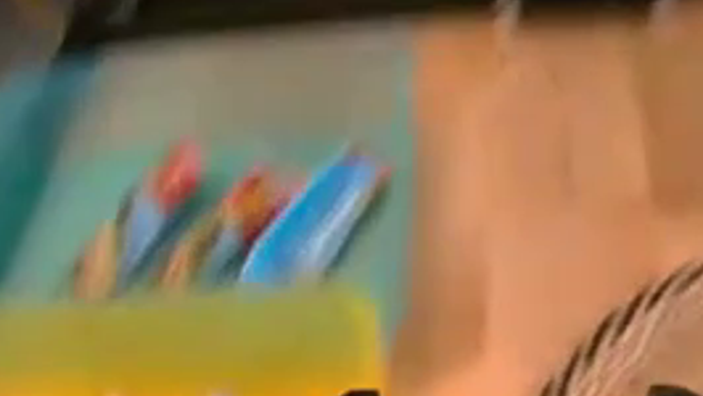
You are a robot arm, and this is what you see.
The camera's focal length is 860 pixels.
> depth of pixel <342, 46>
Close to 0.623 m.
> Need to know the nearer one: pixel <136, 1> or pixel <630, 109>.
It looks like pixel <630, 109> is nearer.
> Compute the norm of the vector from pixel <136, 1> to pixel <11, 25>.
About 2.034 m, straight-line.
